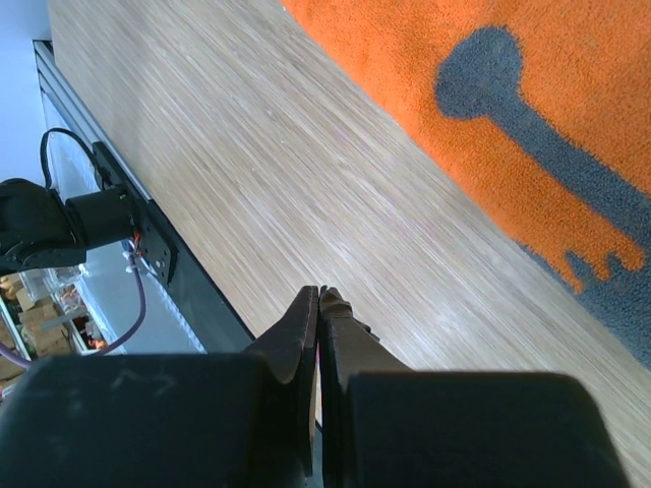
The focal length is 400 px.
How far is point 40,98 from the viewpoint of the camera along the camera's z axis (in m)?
0.631

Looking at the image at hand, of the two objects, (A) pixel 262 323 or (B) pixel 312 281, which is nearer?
(B) pixel 312 281

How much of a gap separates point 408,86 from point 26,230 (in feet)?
1.267

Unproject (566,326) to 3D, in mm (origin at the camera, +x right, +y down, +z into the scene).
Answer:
(103, 36, 171)

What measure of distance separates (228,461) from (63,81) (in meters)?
0.655

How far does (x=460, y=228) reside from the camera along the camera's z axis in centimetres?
19.1

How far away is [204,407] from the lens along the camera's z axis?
0.032 m

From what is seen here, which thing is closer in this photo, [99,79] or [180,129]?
[180,129]

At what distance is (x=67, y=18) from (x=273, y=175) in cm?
37.8

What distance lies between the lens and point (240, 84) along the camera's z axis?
0.273 meters

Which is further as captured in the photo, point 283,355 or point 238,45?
point 238,45

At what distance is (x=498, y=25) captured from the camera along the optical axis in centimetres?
14.7

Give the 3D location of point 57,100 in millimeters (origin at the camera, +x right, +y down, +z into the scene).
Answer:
(-395, -211, 578)

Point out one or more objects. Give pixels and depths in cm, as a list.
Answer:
- towel (427, 113): 16.7 cm

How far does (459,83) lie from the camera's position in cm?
16.0

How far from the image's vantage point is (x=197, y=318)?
45.7 centimetres

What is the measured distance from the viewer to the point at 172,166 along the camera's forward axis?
387 millimetres

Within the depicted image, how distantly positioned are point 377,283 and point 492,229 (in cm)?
8.2
